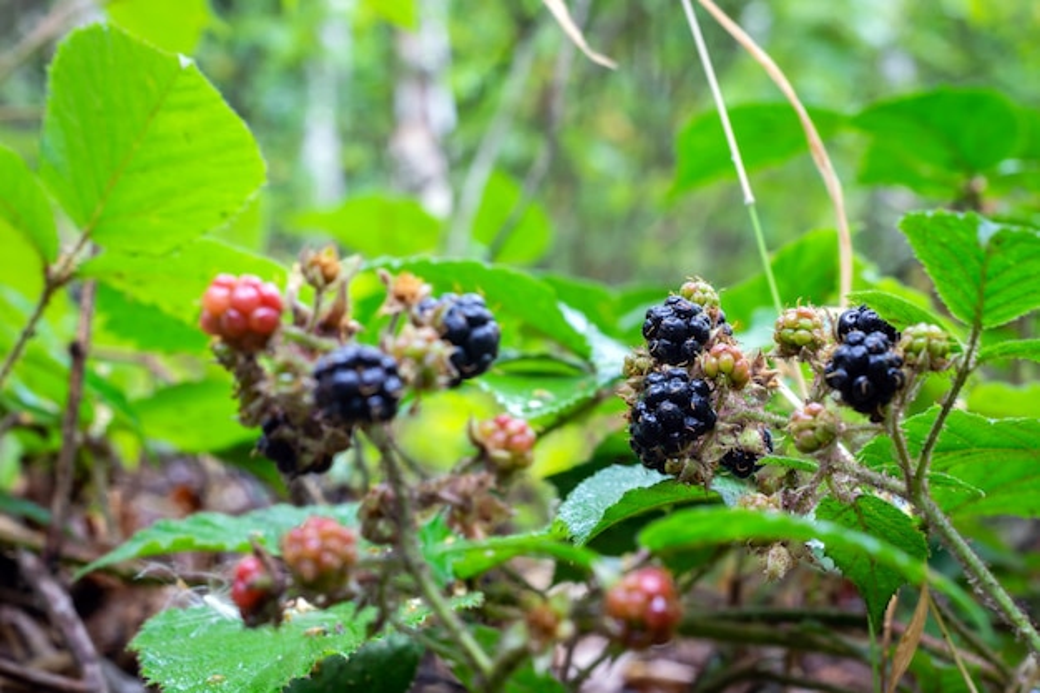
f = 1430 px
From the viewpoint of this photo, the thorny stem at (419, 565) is 23 centimeters away.
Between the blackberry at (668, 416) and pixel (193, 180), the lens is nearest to the blackberry at (668, 416).
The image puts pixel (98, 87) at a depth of 35 centimeters.
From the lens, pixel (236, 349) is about 24 centimeters away.
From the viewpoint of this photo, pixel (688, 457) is 27 centimeters away.
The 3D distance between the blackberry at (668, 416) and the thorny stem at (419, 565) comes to 6 centimeters.
